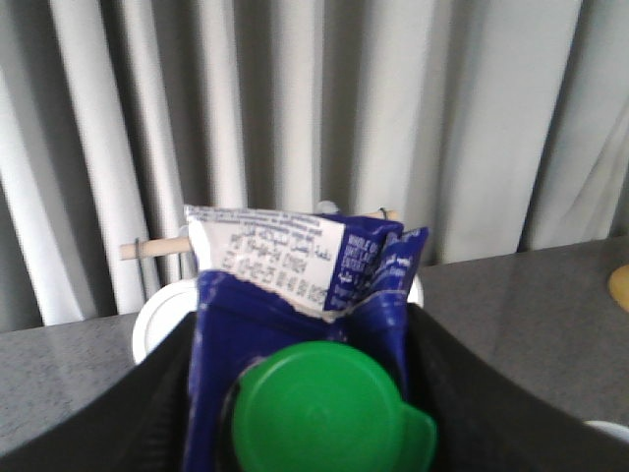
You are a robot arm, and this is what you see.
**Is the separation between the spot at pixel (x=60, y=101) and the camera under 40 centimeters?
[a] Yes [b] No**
[b]

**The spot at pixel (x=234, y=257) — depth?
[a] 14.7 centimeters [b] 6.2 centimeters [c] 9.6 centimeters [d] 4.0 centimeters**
[c]

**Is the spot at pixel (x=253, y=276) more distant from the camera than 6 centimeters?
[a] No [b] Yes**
[b]

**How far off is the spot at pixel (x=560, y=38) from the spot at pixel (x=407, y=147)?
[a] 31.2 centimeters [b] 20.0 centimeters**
[b]

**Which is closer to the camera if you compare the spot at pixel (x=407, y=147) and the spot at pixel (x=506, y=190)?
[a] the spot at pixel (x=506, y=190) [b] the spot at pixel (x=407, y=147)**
[b]

